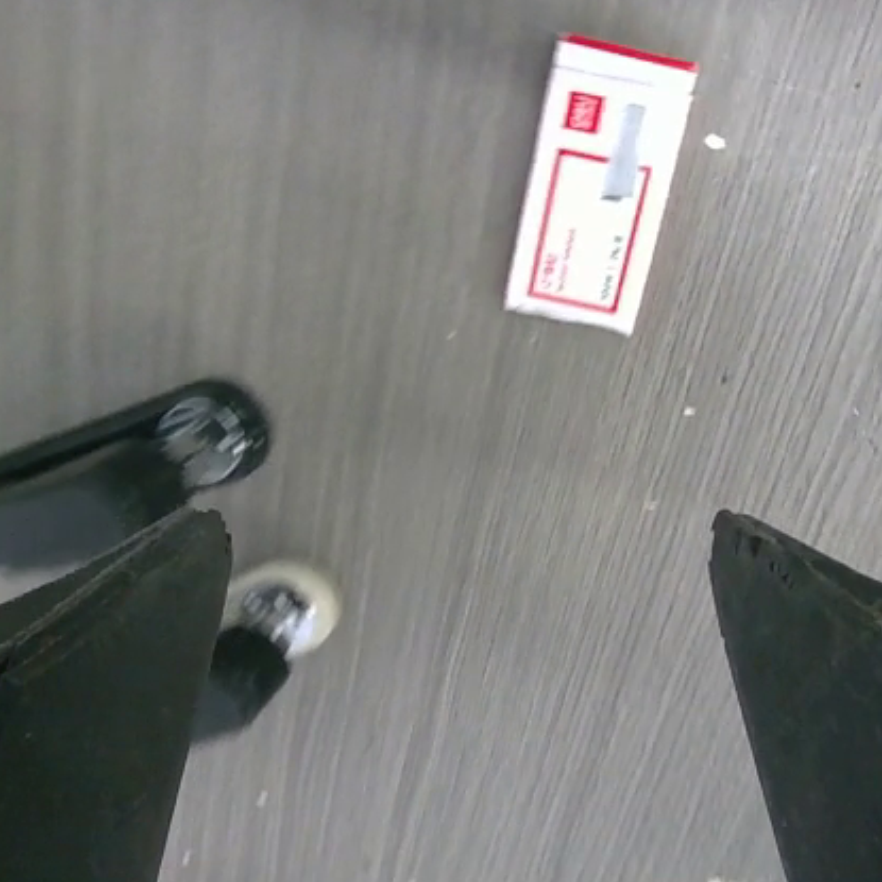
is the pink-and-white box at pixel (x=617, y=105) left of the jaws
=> No.
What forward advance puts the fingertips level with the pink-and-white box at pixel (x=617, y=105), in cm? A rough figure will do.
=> 13
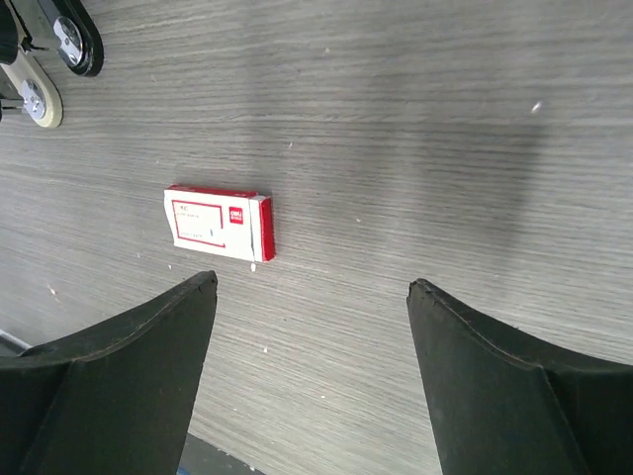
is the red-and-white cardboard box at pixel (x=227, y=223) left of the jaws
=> Yes.
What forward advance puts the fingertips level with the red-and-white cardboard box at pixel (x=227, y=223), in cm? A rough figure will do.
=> 7
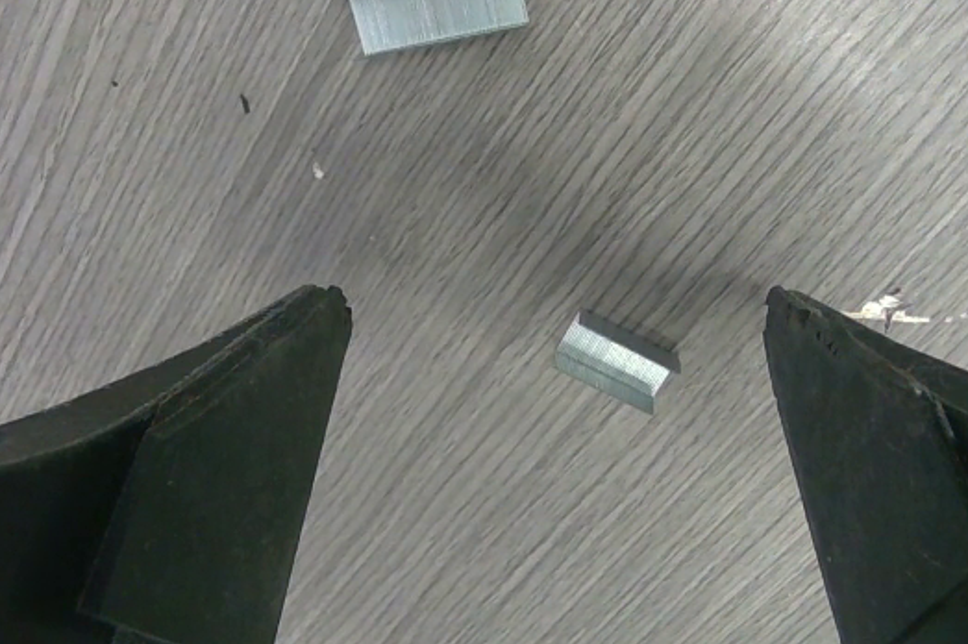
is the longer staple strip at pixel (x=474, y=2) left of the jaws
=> Yes.
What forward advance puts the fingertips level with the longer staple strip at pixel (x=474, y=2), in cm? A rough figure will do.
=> 4
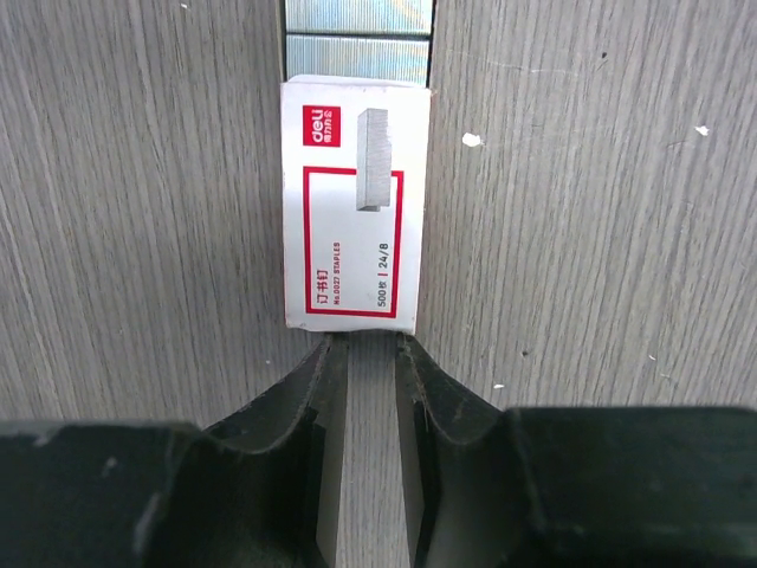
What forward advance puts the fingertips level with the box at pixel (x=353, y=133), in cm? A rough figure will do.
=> 2
